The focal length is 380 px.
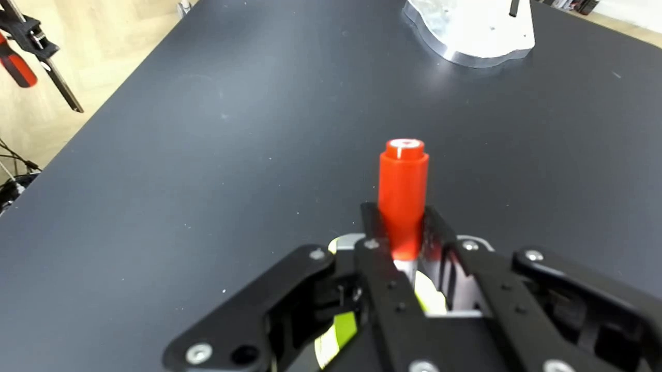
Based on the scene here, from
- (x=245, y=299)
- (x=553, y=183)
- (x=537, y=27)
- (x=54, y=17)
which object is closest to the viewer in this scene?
(x=245, y=299)

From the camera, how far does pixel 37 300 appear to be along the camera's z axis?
0.31m

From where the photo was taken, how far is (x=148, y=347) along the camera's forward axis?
0.30m

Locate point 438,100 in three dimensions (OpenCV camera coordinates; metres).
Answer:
(0.133, -0.111, 0.479)

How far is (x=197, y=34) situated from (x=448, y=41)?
32.4 cm

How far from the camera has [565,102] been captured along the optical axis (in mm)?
515

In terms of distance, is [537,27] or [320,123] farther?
[537,27]

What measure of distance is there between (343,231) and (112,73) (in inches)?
52.11

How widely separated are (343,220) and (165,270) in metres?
0.17

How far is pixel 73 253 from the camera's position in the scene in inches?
12.96

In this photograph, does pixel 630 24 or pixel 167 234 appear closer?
pixel 167 234

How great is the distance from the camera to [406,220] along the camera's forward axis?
15.9 centimetres

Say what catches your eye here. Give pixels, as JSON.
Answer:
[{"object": "mug", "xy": [343, 328]}]

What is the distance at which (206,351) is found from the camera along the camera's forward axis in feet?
0.27

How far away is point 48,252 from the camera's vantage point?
0.33 metres

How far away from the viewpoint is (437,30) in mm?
515

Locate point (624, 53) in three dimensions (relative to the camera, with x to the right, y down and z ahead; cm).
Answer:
(45.2, -20.9, 58.9)

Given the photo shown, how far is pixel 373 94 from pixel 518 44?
0.23 m
